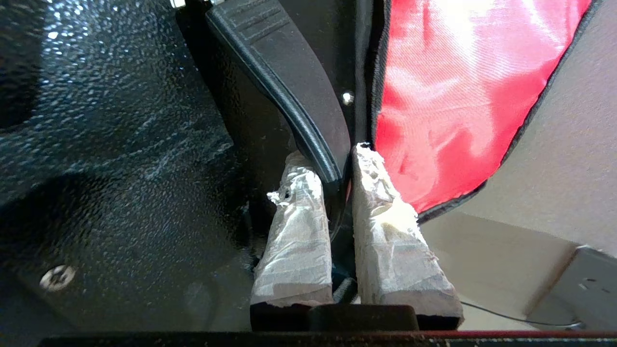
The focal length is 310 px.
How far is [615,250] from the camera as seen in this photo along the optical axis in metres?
0.31

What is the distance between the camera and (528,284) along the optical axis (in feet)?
1.32

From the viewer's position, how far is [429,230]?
0.46m

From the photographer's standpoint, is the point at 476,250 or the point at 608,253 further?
the point at 476,250

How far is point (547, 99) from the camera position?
27.6 centimetres

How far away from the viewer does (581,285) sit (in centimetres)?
35.5

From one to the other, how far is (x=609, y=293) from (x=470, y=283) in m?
0.16

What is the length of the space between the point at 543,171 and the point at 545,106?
0.232 ft

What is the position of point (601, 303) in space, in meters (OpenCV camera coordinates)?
(0.337, 0.148, 0.350)

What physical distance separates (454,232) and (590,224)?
15.1cm

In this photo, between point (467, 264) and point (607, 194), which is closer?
point (607, 194)

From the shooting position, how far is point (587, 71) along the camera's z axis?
24.8 centimetres

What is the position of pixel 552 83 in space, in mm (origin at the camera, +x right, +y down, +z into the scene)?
(214, -80, 267)

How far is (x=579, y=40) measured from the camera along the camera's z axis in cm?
24.1

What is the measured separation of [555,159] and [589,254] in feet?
0.40

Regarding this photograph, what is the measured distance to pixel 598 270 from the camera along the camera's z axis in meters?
0.33

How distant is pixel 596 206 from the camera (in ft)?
0.98

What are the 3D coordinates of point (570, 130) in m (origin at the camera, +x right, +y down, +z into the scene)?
(0.240, -0.040, 0.278)

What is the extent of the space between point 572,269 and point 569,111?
198mm

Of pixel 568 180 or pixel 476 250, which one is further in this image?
pixel 476 250

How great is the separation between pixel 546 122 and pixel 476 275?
25.9 centimetres
